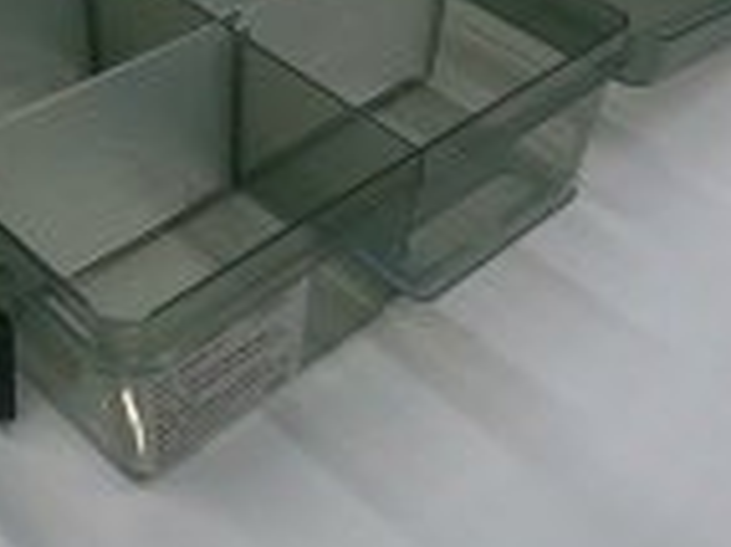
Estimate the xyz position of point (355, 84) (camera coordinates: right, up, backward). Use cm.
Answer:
(-0.3, 4.3, -25.2)

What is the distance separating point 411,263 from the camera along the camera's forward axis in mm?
180

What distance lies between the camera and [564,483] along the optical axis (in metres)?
0.195

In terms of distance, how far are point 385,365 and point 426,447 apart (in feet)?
0.064

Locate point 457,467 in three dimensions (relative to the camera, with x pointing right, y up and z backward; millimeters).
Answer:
(16, -34, -195)

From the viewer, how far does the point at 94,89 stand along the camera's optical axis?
0.631ft

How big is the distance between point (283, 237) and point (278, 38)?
0.068 m

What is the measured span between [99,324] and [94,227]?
60 mm

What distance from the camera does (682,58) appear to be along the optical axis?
0.273m

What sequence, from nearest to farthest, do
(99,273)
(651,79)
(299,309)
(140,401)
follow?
(140,401) → (299,309) → (99,273) → (651,79)

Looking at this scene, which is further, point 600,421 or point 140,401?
point 600,421

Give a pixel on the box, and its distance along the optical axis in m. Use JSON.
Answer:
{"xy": [263, 355], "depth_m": 0.186}

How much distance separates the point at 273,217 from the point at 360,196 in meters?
0.055

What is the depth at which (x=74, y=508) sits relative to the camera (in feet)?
0.593

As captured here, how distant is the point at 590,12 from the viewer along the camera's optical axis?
229mm

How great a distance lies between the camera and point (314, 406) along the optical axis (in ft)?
0.657

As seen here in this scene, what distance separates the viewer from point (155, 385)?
16.4 centimetres
